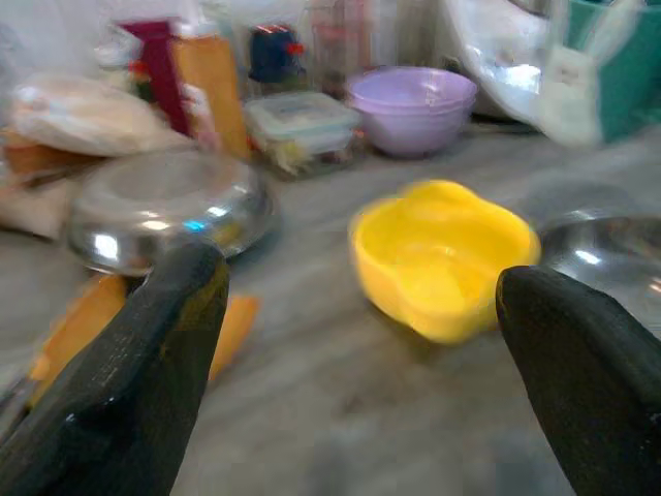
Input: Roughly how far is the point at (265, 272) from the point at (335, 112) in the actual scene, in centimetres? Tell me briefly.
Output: Looks like 23.6 cm.
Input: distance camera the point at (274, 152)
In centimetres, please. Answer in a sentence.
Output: It's roughly 46.3 cm from the lens.
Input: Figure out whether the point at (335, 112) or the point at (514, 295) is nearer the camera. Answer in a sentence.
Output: It's the point at (514, 295).
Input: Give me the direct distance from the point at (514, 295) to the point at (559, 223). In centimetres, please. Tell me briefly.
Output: roughly 24.7 cm
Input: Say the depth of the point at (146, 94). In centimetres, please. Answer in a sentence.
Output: The camera is 48.4 cm from the point at (146, 94).
